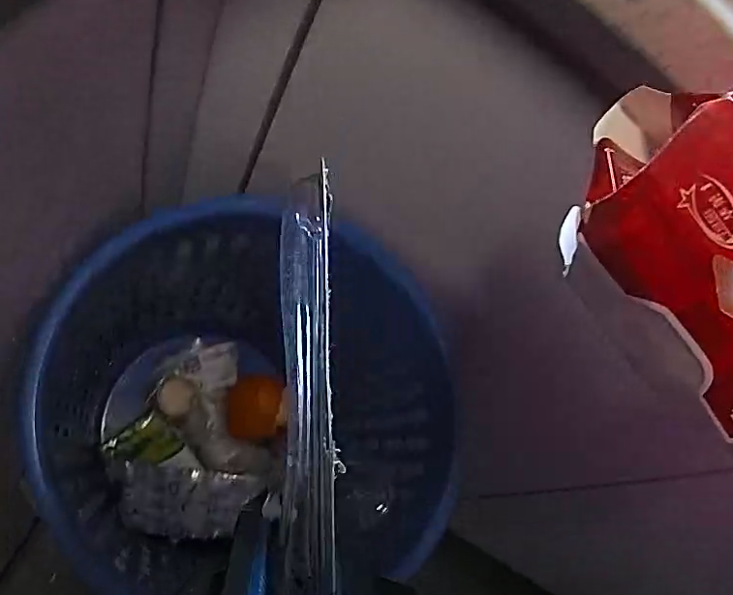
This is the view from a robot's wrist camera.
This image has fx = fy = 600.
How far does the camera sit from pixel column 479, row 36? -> The distance from the camera to pixel column 479, row 36 is 21.9 cm.
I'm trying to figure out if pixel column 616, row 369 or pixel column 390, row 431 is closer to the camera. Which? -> Of pixel column 616, row 369 and pixel column 390, row 431, the shallower in depth is pixel column 616, row 369.
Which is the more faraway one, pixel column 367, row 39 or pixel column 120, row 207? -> When pixel column 367, row 39 and pixel column 120, row 207 are compared by camera distance, the farther is pixel column 120, row 207.
